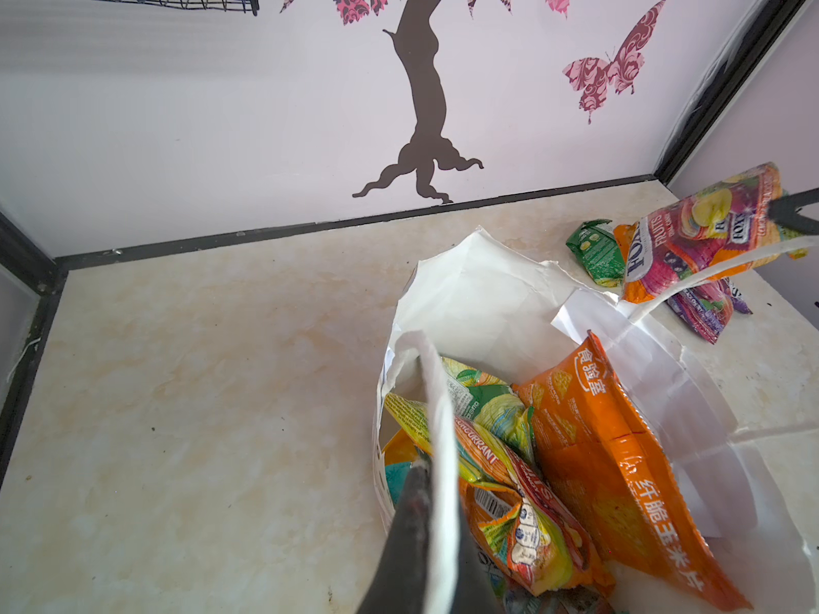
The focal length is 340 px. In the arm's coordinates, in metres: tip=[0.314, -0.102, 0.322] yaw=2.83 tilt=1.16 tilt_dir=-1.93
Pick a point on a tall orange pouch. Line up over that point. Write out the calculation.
Tall orange pouch: pixel (602, 459)
Spot straight below the gripper: (393, 567)
Gap right in the image ≈ 0.120 m
Gap up in the image ≈ 0.040 m
Image right, in the arm's axes = (cos(yaw), sin(yaw)) = (cos(2.83), sin(2.83)) = (-0.952, 0.307)
Image up, in the arm's axes = (-sin(yaw), cos(yaw)) = (-0.307, -0.952)
Move = gap right × image right + gap up × image up = 0.120 × (-0.952, 0.307) + 0.040 × (-0.307, -0.952) = (-0.127, -0.001) m
New position = tip + move = (0.314, -0.102) + (-0.127, -0.001) = (0.187, -0.103) m
Distance to move = √((-0.127)² + (-0.001)²) = 0.127 m
Lined up to begin with (within 0.02 m)? 0.127 ≥ 0.02, so no
